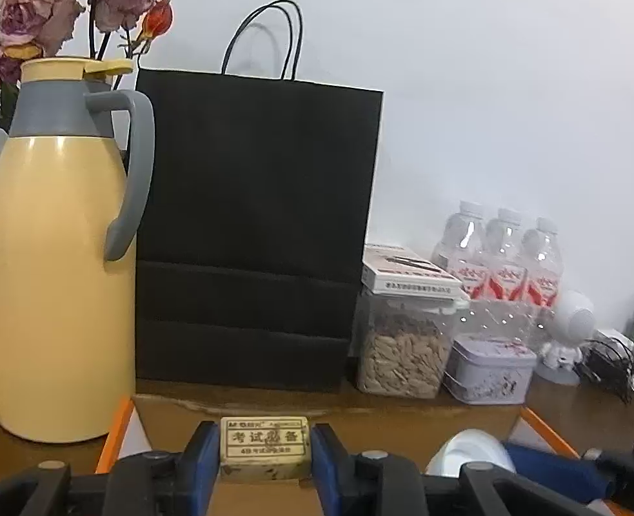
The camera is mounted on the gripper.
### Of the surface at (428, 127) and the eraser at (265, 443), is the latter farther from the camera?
Nope

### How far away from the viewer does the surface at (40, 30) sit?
Somewhere near 33.2 centimeters.

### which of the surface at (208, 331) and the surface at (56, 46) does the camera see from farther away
I think the surface at (208, 331).

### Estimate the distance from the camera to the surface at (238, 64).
I'd say 55.7 centimeters.

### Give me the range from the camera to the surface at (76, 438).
It's 34.8 centimeters away.

